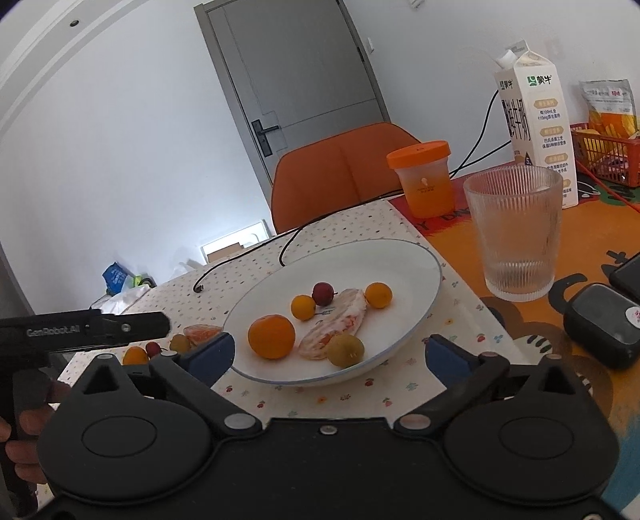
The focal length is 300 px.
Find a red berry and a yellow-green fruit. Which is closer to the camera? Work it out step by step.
Red berry: pixel (322, 293), depth ≈ 30.2 cm
Yellow-green fruit: pixel (346, 350), depth ≈ 21.0 cm
Depths: 21.0 < 30.2
Closer: yellow-green fruit
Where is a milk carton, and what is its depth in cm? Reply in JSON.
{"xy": [536, 132], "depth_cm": 27.8}
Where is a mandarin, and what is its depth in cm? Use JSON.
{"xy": [272, 336], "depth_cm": 24.2}
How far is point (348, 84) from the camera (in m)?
1.576
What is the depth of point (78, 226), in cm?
166.1
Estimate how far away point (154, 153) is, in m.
1.591
